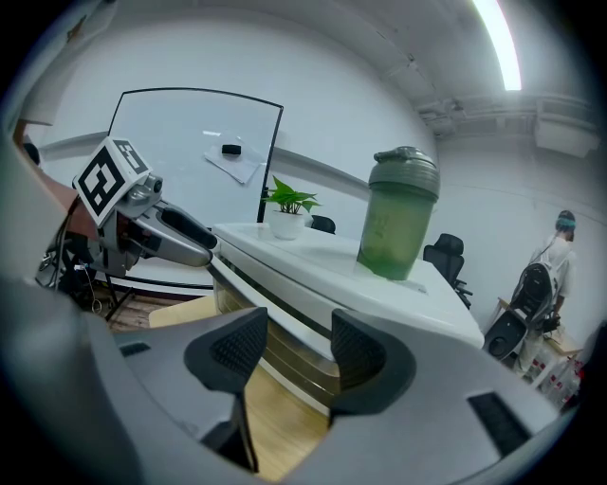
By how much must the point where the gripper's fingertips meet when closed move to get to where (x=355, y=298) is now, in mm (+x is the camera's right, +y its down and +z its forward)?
(53, -1, 7)

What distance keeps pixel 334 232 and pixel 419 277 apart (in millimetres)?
1415

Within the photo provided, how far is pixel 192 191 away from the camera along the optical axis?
0.704 metres

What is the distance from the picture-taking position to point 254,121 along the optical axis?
718mm

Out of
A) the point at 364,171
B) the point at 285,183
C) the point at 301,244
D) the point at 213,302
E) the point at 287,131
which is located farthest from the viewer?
the point at 364,171

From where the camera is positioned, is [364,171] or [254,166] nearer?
[254,166]

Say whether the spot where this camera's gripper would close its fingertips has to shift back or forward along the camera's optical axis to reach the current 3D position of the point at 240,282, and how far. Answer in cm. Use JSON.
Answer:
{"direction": "forward", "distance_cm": 2.8}

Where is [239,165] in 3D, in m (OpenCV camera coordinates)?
(-0.378, -0.444, 0.769)

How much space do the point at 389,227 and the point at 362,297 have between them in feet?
0.266

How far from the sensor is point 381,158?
0.449 feet

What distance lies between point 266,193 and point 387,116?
69.89 inches

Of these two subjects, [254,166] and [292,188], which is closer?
[254,166]

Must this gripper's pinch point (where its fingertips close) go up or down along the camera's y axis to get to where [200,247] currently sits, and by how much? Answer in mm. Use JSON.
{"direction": "up", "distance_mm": 42}

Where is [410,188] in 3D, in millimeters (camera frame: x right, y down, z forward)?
(107, -49, 117)

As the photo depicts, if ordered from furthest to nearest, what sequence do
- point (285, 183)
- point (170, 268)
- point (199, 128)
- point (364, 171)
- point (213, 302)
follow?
point (364, 171)
point (285, 183)
point (170, 268)
point (199, 128)
point (213, 302)

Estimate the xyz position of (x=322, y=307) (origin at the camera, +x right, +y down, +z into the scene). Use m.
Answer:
(0.020, 0.068, 0.131)

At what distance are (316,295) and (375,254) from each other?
0.083 m

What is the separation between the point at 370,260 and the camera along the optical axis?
0.163 m

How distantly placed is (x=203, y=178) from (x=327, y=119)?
1.119 m

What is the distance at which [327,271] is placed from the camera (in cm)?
14.7

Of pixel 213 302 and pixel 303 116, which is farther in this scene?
pixel 303 116

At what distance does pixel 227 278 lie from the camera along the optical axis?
0.447ft

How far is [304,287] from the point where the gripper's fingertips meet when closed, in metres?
0.042

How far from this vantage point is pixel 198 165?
26.56 inches

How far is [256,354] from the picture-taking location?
7.5 centimetres

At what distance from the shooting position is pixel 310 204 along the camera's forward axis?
0.217 metres

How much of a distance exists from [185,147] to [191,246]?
90.7cm
